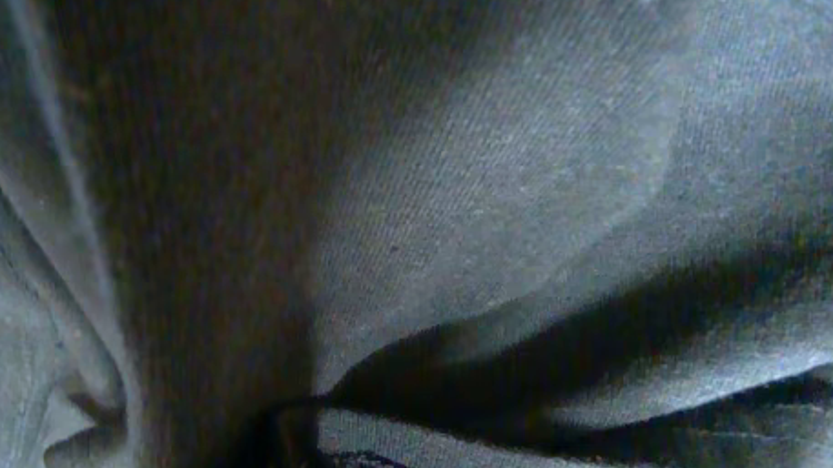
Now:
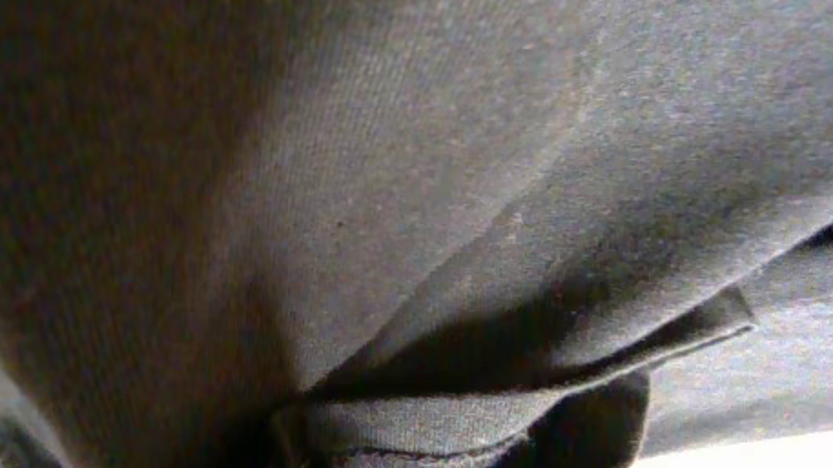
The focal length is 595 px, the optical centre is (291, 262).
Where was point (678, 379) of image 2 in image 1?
out of view
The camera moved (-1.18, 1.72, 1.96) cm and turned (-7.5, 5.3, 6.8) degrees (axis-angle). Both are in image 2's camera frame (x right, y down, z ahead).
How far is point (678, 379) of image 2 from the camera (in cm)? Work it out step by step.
In image 1: out of view, so can't triangulate
Depth by eye ≈ 20.9 cm
